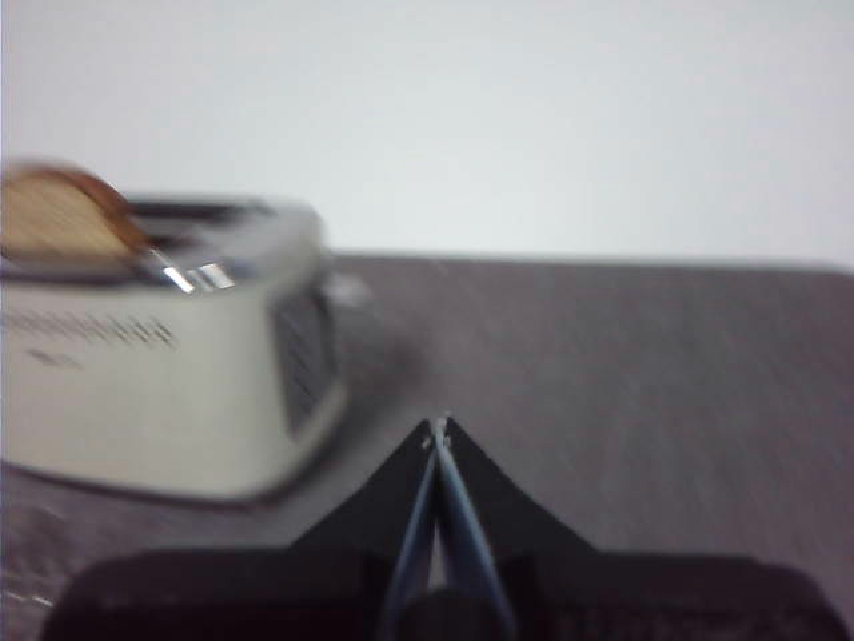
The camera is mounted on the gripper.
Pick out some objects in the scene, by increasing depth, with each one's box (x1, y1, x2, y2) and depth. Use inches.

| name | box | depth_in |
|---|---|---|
| cream toaster | [1, 200, 346, 499] | 13.7 |
| bread slice | [0, 167, 149, 263] | 14.0 |

